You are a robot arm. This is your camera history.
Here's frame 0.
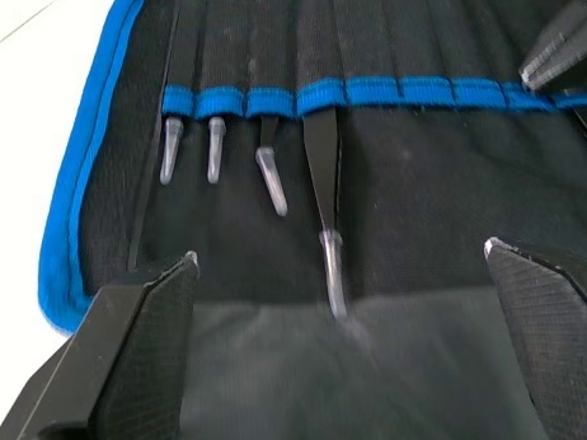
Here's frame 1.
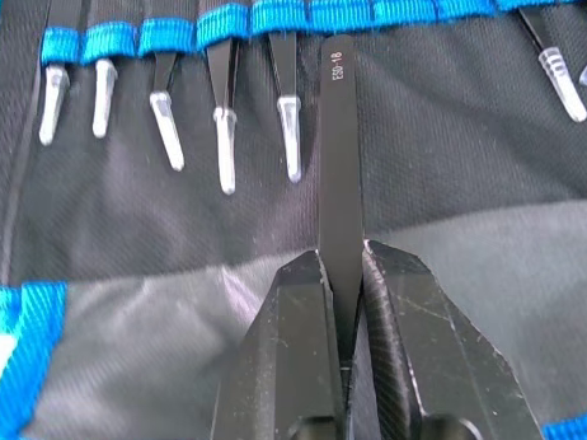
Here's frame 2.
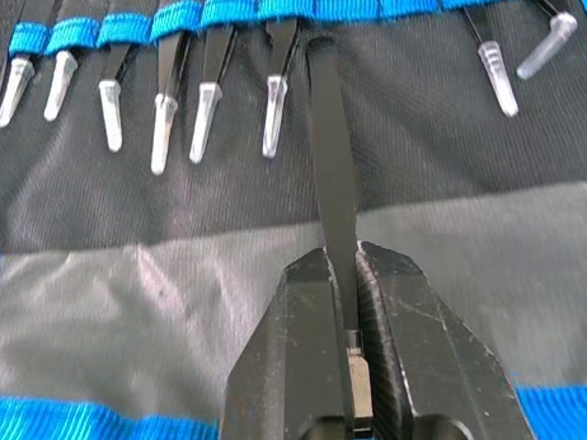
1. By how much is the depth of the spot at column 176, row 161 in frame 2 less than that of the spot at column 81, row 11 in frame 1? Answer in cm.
2.3
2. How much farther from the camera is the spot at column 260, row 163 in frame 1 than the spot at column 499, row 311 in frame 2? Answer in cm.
2.7
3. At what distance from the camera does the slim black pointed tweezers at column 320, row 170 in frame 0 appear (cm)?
16.0
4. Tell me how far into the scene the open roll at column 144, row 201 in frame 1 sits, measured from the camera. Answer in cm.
12.6
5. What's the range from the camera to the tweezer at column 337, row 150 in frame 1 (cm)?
10.9
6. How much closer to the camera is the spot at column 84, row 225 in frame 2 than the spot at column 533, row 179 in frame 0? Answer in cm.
3.2
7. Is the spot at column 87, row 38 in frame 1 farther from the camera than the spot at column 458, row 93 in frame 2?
yep
